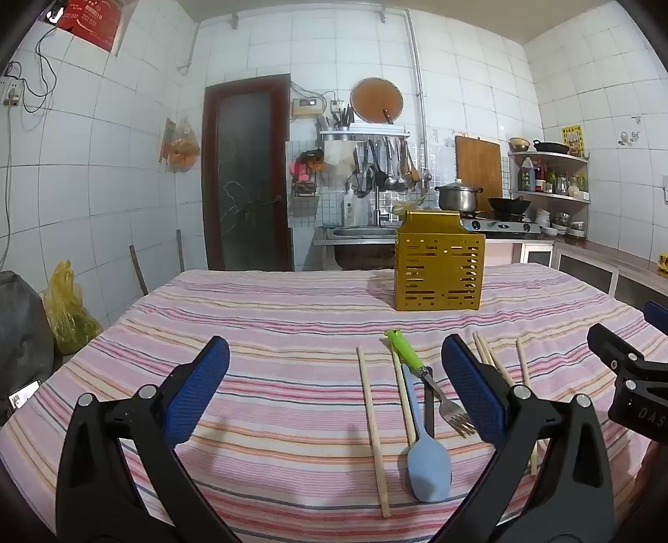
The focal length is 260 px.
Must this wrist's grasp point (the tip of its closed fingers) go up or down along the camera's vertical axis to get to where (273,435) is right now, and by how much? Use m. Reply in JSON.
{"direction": "down", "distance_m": 0.106}

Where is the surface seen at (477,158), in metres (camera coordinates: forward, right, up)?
(1.624, 1.091, 0.821)

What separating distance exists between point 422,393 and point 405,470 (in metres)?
0.093

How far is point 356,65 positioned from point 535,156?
5.123ft

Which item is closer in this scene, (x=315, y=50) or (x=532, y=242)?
(x=532, y=242)

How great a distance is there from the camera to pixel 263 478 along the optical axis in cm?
13.4

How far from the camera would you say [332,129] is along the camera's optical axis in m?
1.498

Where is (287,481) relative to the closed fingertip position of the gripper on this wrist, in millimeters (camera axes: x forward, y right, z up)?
(3, -33, -119)

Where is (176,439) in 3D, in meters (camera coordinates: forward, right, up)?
(0.053, -0.047, -0.052)

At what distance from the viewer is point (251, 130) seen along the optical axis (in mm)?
1566

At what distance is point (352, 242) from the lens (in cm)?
116.8

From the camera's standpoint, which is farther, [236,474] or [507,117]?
[507,117]

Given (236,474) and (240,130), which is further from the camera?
(240,130)

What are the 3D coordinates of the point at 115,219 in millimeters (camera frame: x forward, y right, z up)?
(996, -1169, 249)

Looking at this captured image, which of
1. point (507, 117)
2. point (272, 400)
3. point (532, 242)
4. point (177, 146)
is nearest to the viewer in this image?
point (272, 400)

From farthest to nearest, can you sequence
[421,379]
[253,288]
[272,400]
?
[253,288], [421,379], [272,400]

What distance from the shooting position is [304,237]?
5.708 feet

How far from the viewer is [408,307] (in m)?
0.418

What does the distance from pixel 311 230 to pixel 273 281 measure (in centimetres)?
119.8

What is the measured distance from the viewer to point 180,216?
1671mm

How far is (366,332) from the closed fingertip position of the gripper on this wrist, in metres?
0.232

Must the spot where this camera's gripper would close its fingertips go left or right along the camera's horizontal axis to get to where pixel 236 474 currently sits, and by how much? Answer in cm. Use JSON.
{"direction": "left", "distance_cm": 7.2}

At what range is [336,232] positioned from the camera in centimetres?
142.3

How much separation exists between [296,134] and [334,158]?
362mm

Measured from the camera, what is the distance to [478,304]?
396 mm

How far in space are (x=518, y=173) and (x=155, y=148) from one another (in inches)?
108.28

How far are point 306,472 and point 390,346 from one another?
19.9 cm
